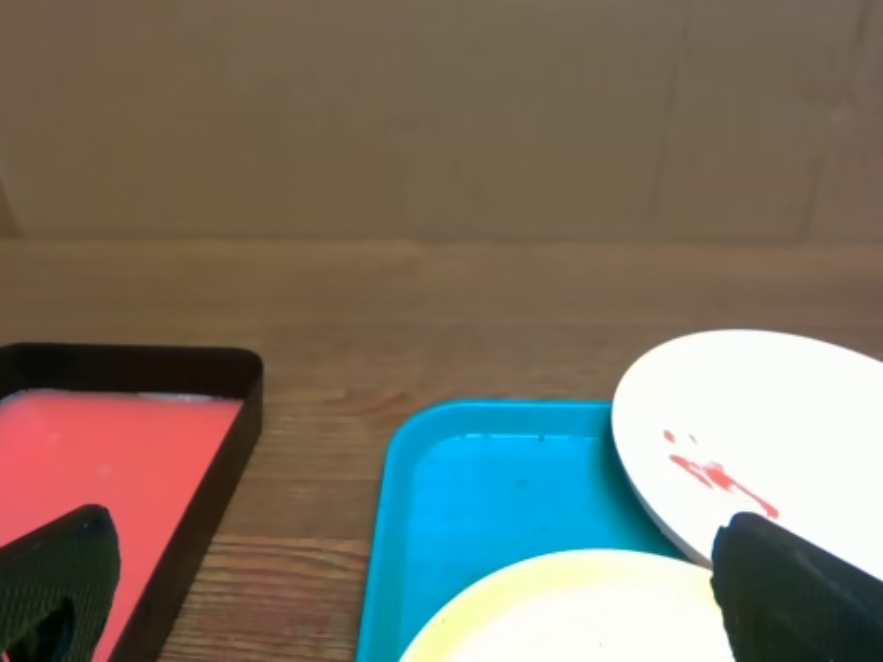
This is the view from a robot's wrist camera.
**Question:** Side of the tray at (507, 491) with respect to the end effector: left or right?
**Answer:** Right.

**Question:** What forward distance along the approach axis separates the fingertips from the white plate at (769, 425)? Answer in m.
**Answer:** 0.211 m.

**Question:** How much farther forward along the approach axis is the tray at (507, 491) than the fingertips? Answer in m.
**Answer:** 0.177 m.

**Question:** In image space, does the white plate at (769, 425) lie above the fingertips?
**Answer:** Yes.

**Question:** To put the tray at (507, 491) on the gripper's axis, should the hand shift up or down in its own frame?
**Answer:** Down.

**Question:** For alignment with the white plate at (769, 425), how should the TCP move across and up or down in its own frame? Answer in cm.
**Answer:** Right by 19.6 cm and down by 13.0 cm.

